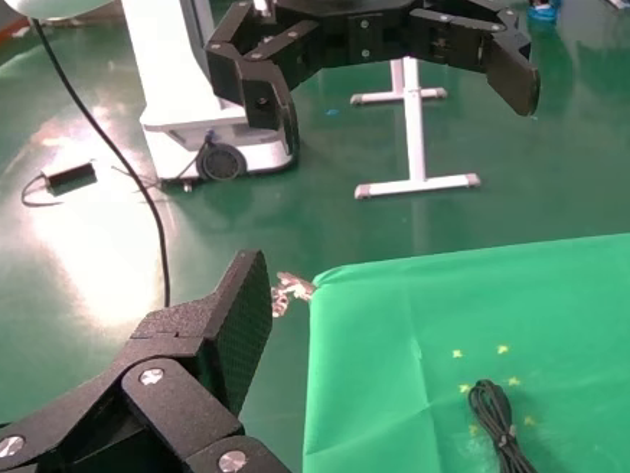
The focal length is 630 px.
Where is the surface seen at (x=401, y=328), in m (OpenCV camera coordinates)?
(0.117, 0.123, 0.838)

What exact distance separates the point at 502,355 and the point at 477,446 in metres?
0.14

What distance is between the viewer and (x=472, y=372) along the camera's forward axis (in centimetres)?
75.0

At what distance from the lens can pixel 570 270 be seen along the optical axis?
884 mm

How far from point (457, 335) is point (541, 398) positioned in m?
0.15

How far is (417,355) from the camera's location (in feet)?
2.59

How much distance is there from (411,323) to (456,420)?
17.7 centimetres

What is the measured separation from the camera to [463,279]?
905 mm

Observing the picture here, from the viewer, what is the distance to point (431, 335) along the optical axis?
0.82 meters

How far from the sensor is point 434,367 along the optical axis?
769mm

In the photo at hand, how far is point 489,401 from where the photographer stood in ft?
2.29

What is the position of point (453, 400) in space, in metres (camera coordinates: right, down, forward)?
(0.161, 0.191, 0.719)

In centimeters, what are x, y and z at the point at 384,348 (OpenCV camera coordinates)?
(9.1, 14.4, 81.1)

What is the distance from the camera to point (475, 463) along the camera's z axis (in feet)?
2.11

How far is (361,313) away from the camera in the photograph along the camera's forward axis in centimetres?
87.8
